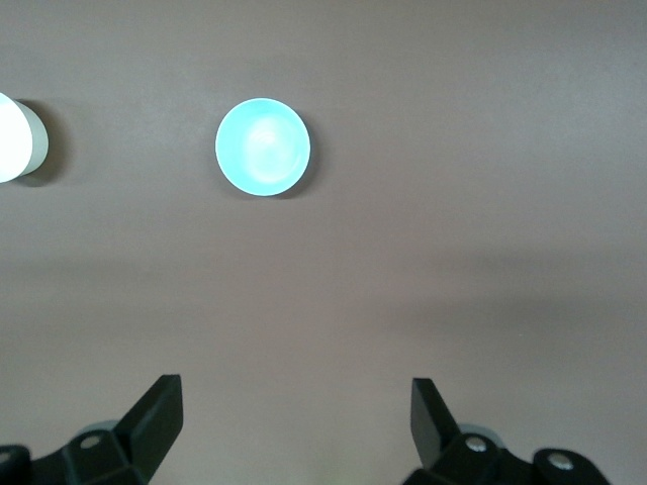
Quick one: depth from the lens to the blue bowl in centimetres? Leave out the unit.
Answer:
52.2
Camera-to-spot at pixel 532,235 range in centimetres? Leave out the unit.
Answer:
53.4
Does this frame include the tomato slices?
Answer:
no
